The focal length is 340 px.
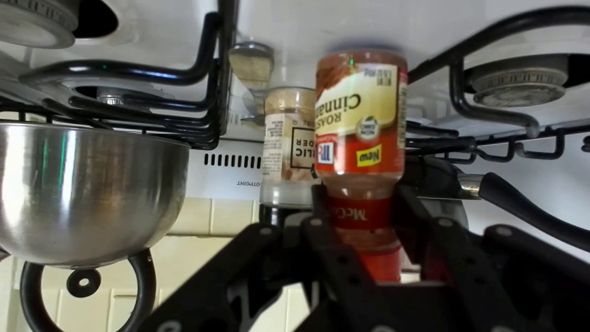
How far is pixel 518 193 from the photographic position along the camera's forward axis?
0.326 metres

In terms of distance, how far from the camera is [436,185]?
347 millimetres

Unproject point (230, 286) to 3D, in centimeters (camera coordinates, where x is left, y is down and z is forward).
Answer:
(1.8, 3.2, 9.1)

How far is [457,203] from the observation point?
364 mm

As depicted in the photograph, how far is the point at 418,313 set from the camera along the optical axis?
85mm

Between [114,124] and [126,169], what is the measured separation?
43mm

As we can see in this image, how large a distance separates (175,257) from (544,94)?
0.608 m

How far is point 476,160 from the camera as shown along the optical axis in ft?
1.502

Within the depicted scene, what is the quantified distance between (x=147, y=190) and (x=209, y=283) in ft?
0.843

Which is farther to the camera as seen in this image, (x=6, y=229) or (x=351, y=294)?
(x=6, y=229)

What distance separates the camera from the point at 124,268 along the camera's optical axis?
618 millimetres

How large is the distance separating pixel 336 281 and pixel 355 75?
93 mm

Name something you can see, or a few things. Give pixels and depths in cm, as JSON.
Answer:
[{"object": "metal spoon", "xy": [251, 67], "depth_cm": 18.2}, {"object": "black-capped garlic jar", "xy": [288, 147], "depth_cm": 22.7}, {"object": "bottle", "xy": [362, 115], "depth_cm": 14.7}]

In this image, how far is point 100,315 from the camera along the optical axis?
61.3 cm

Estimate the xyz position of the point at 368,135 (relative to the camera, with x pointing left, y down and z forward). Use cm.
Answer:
(-3.1, -1.4, 14.7)

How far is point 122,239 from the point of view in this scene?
32.0 cm

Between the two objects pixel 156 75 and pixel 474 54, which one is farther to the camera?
pixel 474 54
